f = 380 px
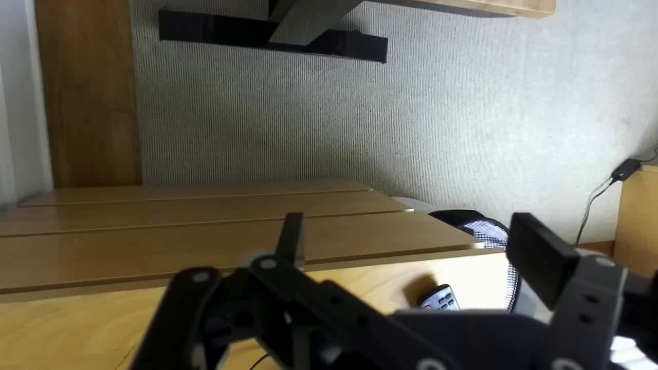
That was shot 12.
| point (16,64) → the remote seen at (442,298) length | 0.956 m |
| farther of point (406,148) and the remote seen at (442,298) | Point (406,148) |
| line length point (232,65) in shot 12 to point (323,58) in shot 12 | 0.264 m |
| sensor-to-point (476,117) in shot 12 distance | 1.315 m |
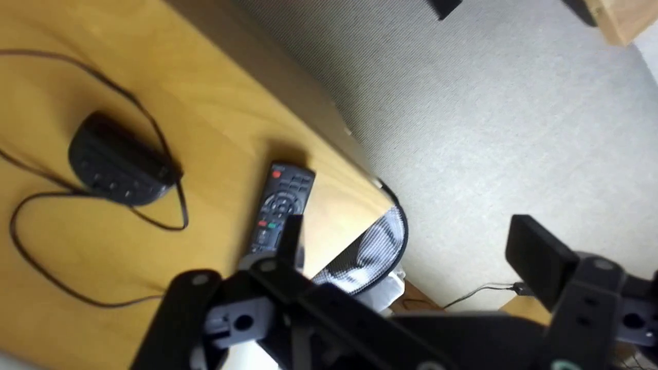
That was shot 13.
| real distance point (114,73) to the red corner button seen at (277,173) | 0.178 m |
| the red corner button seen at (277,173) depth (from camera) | 0.401 m |
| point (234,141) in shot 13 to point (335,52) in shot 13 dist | 0.771 m |
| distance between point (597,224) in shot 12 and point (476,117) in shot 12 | 0.761 m |
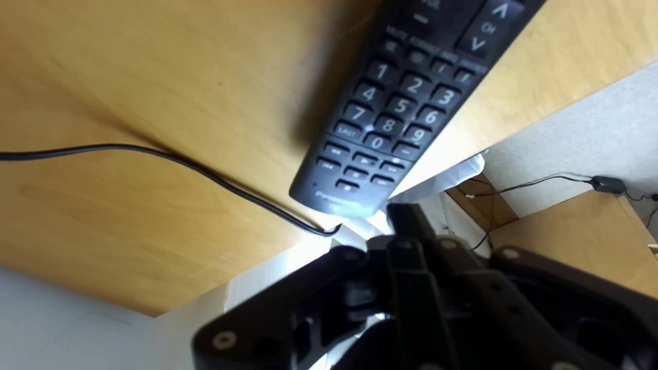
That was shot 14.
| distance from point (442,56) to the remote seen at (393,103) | 0.025 m |
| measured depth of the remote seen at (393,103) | 0.150 m |
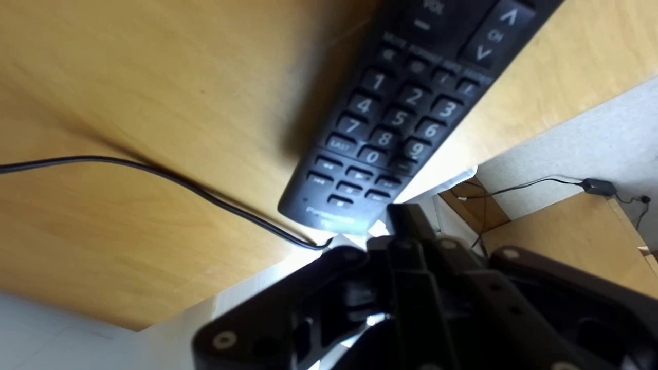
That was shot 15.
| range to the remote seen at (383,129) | 0.144 m |
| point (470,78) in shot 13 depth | 1.157 m |
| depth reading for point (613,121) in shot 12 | 1.487 m |
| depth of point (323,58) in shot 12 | 1.119 m |
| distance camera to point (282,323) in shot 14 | 0.091 m |
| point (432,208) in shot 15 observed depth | 1.257 m |
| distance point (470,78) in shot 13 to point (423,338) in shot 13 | 1.199 m |
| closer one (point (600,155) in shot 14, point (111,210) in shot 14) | Point (111,210) in shot 14 |
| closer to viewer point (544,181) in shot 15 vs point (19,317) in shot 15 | Point (19,317) in shot 15 |
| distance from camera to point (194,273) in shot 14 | 0.299 m |
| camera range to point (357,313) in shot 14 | 0.123 m |
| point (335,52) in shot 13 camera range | 1.078 m |
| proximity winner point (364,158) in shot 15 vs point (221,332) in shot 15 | Point (221,332) in shot 15 |
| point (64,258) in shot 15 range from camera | 0.253 m |
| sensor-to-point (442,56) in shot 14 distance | 0.137 m |
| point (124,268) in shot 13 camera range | 0.447 m |
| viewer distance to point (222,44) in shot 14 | 0.159 m |
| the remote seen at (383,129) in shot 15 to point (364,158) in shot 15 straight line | 0.016 m |
